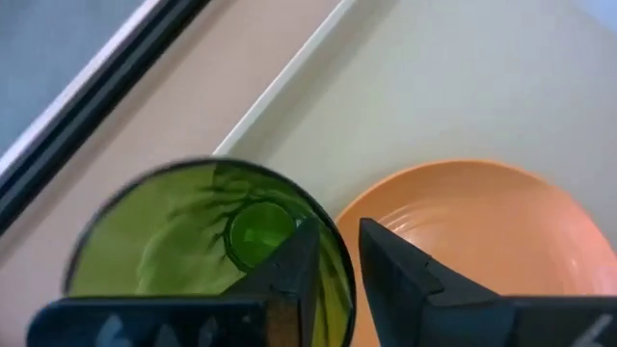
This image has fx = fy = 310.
distance from camera to the spot at pixel (517, 145)?
A: 57.6 centimeters B: 27.3 centimeters
B: 27.3 centimeters
Looking at this photo, what's the depth of the spot at pixel (426, 27)?
A: 7.2 centimeters B: 17.6 centimeters C: 27.7 centimeters D: 11.2 centimeters
C: 27.7 centimeters
distance from camera to the spot at pixel (168, 142)?
A: 76.0 centimeters B: 27.2 centimeters C: 127.2 centimeters D: 45.5 centimeters
B: 27.2 centimeters
Please tell me the depth of the spot at pixel (365, 13) as seen from the camera.
A: 82.2 centimeters B: 57.1 centimeters C: 39.7 centimeters D: 27.6 centimeters
D: 27.6 centimeters
I need to know if the spot at pixel (253, 60) is closer than 21 centimeters to the camera.
A: No B: Yes
A: No
Please give distance of the spot at pixel (25, 309) from the spot at pixel (121, 102).
A: 20.4 centimeters B: 33.6 centimeters
A: 20.4 centimeters
Measure the spot at pixel (365, 13) to the spot at pixel (253, 60), straight line.
A: 10.9 centimeters B: 20.4 centimeters
A: 10.9 centimeters
Could you check if the spot at pixel (25, 309) is closer to the camera than 54 centimeters?
A: No B: Yes
B: Yes
